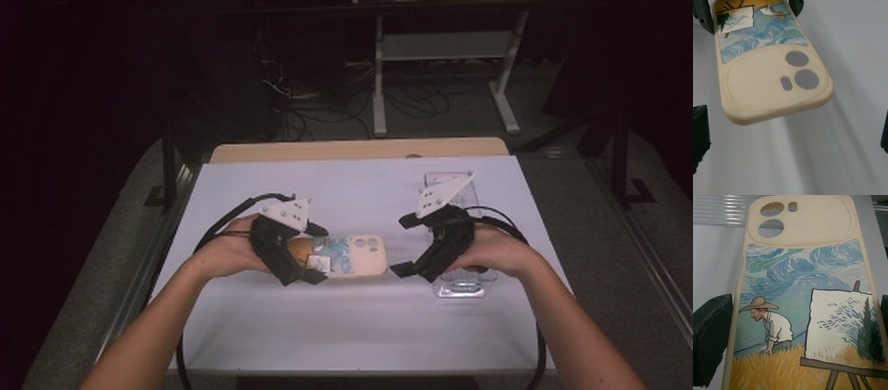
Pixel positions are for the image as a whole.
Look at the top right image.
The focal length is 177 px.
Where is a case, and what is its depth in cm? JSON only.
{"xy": [775, 80], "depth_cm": 12.3}
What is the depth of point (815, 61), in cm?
13.5
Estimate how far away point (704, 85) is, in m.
0.303
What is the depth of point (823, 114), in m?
0.252
